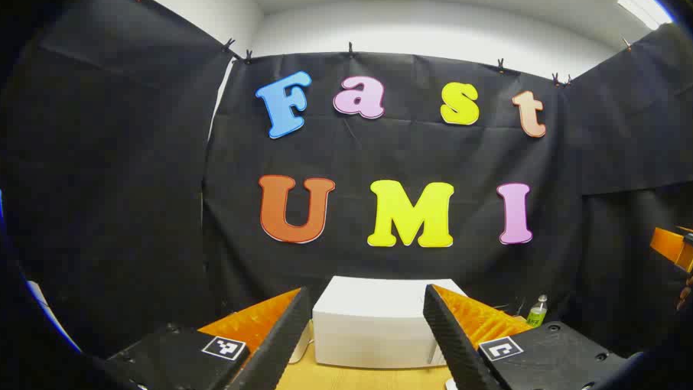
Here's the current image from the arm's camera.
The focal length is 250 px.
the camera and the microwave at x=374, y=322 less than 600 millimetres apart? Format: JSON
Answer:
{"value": true}
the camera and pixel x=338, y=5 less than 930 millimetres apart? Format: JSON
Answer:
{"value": false}
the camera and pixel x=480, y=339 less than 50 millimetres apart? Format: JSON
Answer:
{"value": false}
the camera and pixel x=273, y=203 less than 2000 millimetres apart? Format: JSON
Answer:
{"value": true}
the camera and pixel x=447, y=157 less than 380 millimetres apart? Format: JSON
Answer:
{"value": false}
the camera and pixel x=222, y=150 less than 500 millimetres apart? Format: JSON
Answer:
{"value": false}
